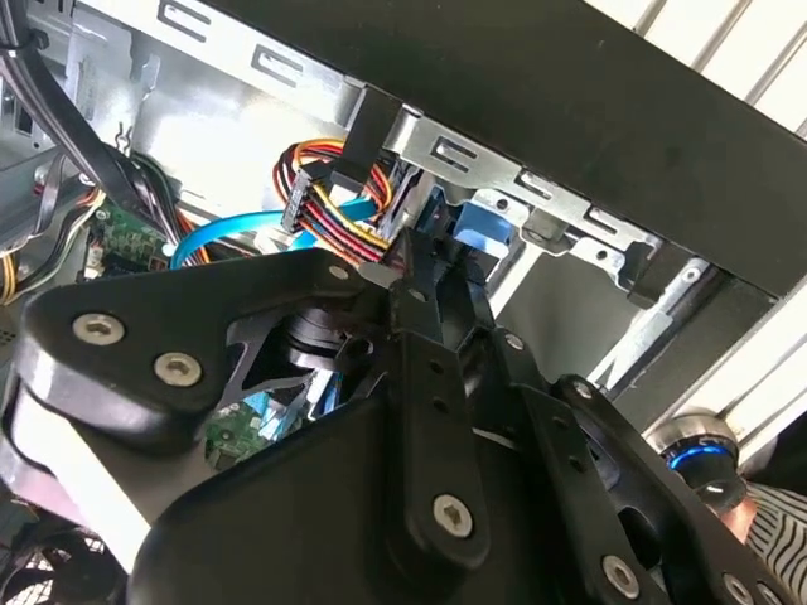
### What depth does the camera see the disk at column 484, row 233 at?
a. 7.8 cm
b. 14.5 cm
b

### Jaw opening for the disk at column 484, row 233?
1.7 cm.

